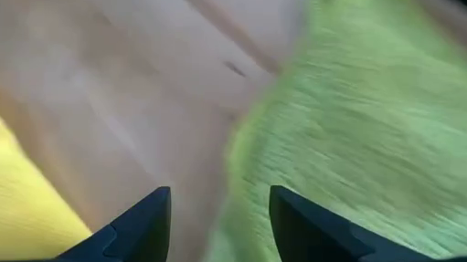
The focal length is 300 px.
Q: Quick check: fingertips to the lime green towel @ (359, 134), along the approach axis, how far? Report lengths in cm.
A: Roughly 4.8 centimeters ahead of the tips.
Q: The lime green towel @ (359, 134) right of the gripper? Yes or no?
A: yes
